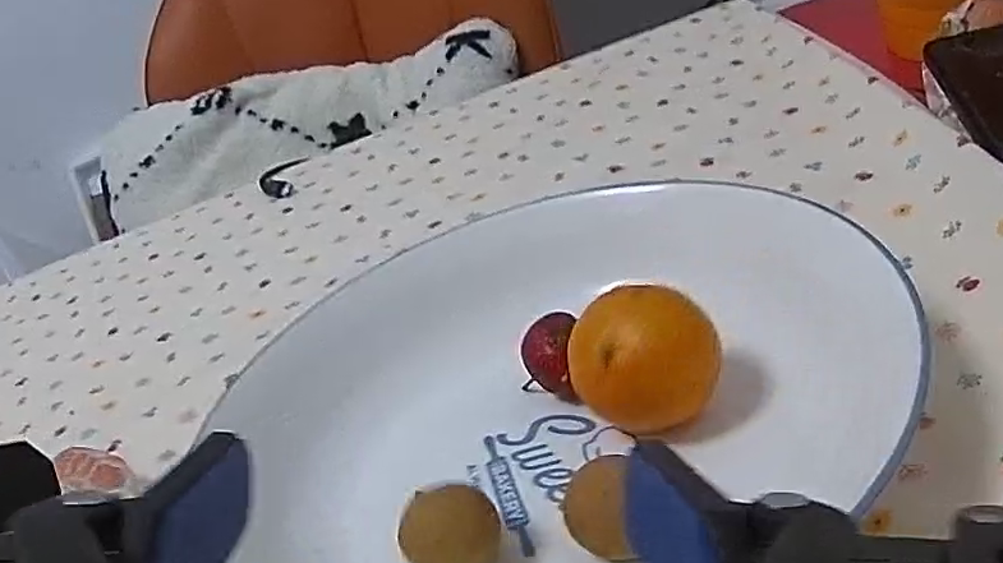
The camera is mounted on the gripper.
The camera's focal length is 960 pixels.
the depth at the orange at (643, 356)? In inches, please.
Approx. 9.3 in.
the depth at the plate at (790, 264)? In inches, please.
Approx. 10.6 in.
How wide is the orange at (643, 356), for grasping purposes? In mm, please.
Approx. 42 mm.
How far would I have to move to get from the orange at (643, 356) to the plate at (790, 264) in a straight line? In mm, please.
Approx. 66 mm.
